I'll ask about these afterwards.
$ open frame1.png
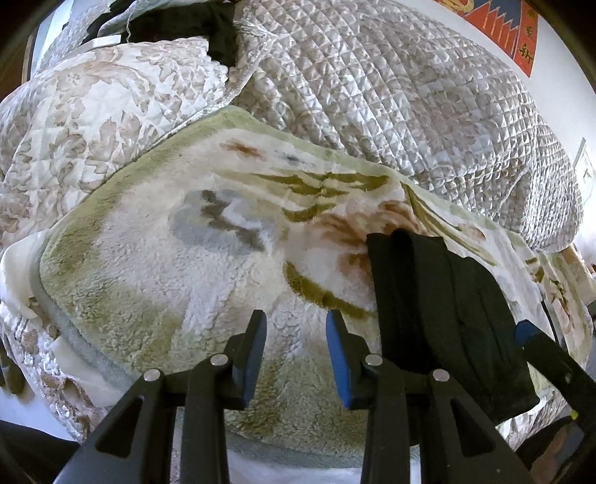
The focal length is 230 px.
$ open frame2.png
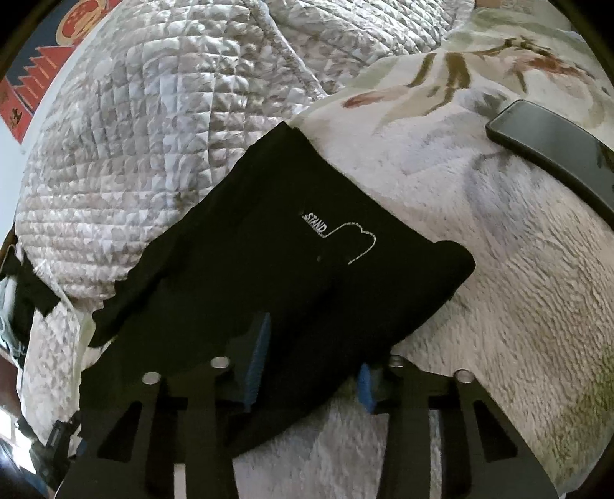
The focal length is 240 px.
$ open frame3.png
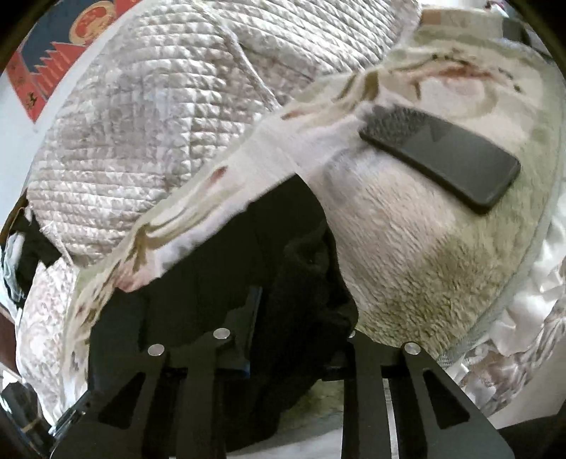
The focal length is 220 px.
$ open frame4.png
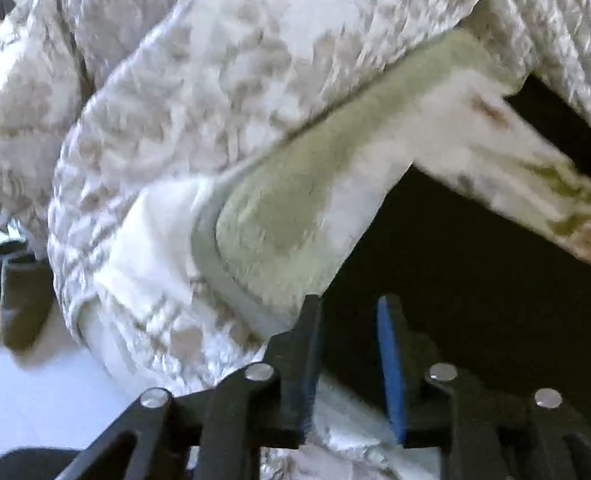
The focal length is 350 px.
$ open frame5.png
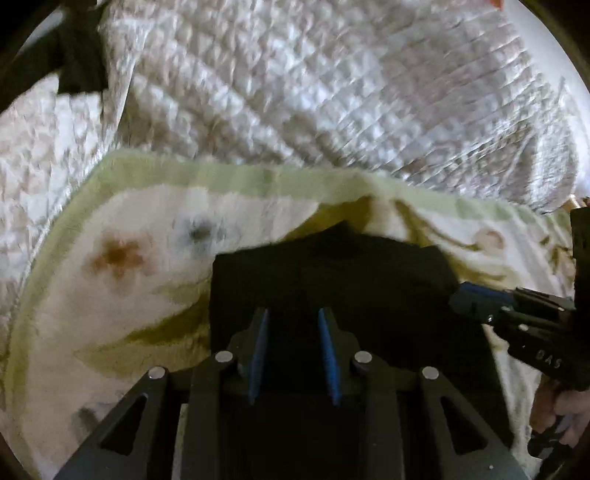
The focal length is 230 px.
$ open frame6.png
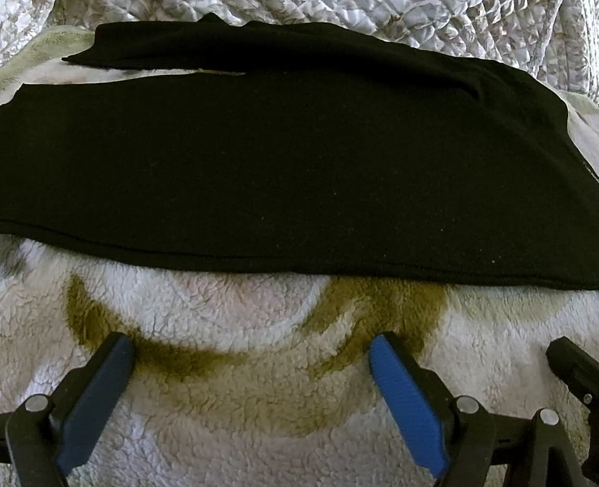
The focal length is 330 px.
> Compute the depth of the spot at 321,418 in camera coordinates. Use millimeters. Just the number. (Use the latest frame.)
98
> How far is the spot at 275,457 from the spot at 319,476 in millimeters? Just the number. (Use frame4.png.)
22
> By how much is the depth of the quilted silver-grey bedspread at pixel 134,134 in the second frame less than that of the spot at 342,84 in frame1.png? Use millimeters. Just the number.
91
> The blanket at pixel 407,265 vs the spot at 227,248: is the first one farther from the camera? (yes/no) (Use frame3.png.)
No.
